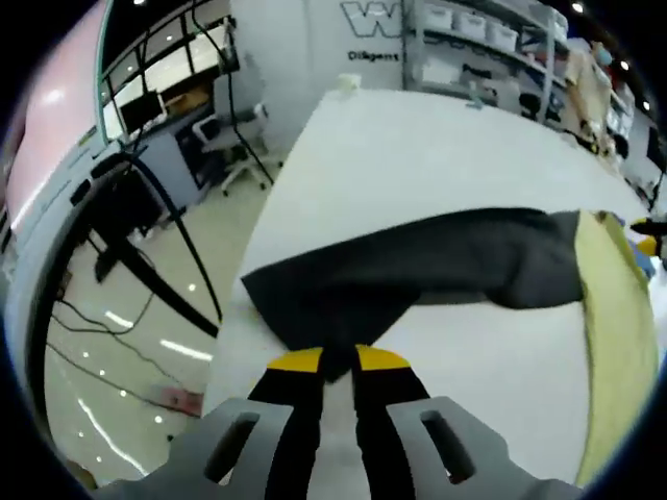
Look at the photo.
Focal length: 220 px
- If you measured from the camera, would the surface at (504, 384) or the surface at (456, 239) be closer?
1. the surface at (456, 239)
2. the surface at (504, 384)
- 2
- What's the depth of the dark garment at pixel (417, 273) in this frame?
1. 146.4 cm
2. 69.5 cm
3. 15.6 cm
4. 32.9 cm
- 3
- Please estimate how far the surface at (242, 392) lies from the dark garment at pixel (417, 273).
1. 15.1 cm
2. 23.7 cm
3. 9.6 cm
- 1
